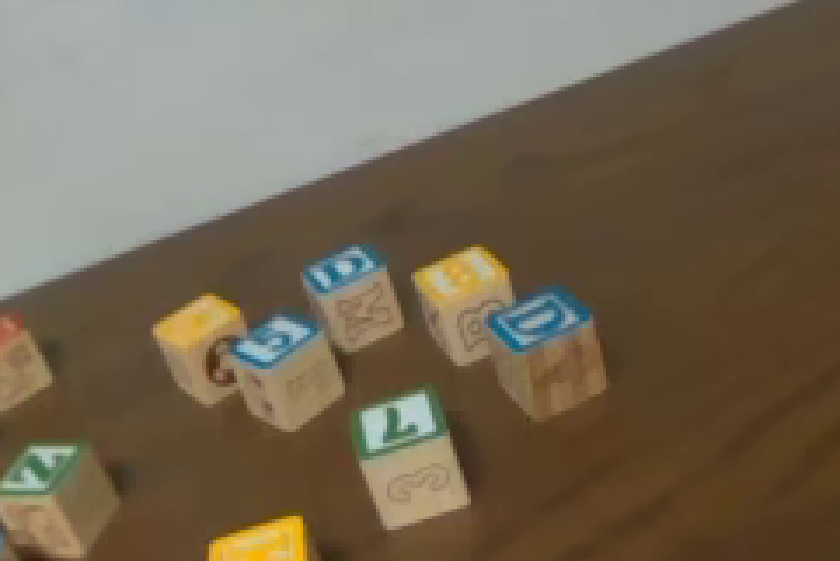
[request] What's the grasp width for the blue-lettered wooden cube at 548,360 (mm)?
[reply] Around 36 millimeters
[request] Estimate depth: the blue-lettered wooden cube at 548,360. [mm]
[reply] Around 387 millimeters
